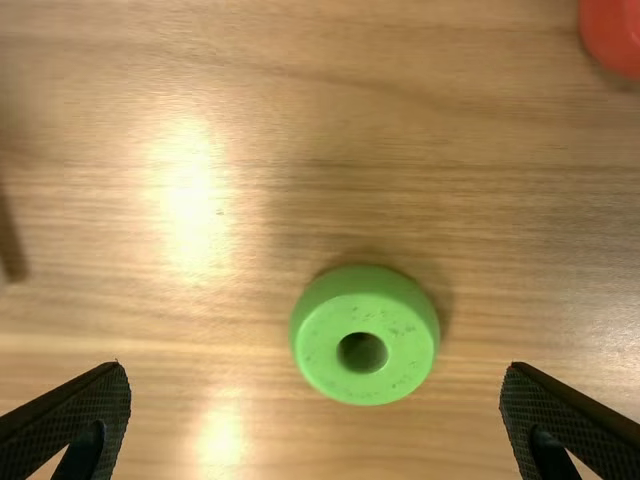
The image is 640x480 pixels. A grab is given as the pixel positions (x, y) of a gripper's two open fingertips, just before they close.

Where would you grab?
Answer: [[266, 322], [466, 324]]

